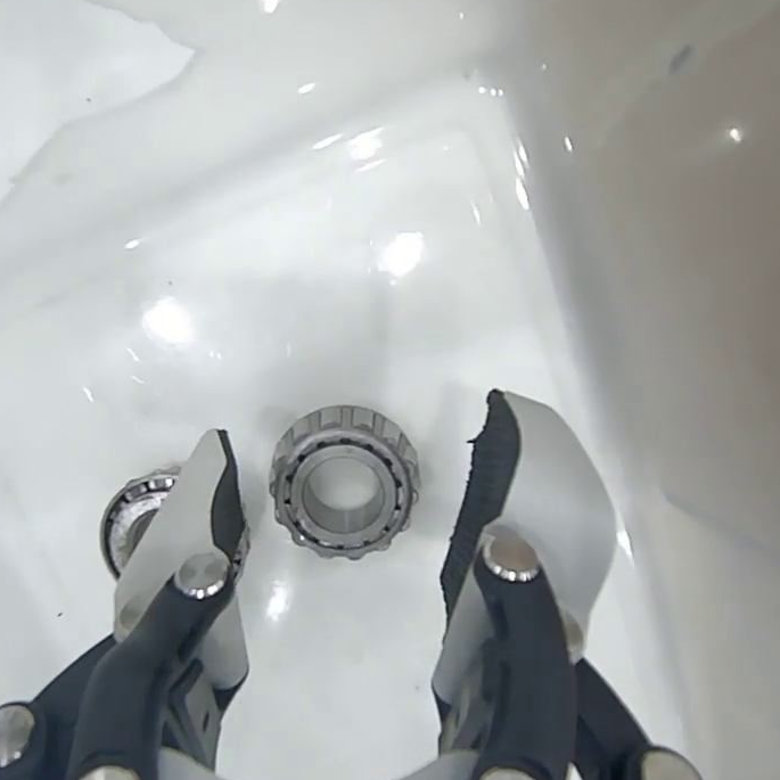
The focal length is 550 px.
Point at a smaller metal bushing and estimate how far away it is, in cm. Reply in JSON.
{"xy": [344, 468], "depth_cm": 13.5}
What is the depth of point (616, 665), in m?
0.153
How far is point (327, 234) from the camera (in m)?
0.131
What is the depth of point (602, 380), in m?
0.132
